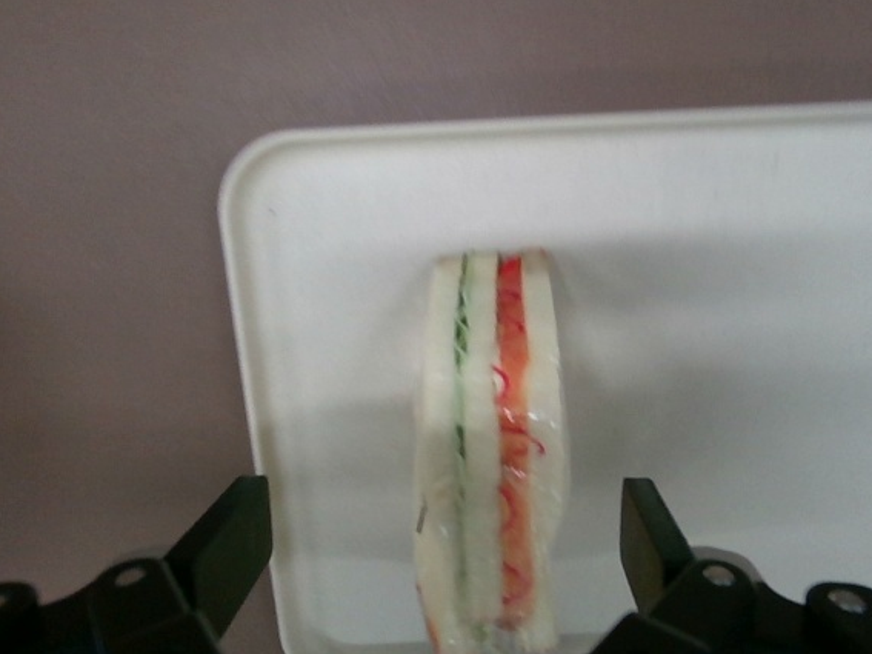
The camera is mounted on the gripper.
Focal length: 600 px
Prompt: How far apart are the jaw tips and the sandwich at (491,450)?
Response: about 3.3 cm

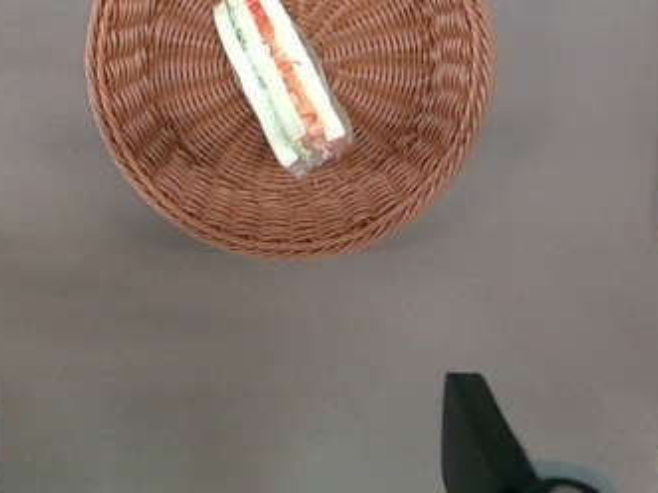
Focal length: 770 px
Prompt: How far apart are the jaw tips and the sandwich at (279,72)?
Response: about 36.8 cm

